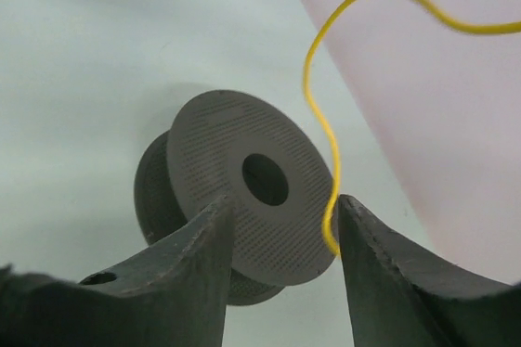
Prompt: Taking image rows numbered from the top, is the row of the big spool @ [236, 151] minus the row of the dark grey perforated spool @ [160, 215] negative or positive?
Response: negative

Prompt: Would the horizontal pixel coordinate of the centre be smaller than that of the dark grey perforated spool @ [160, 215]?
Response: no

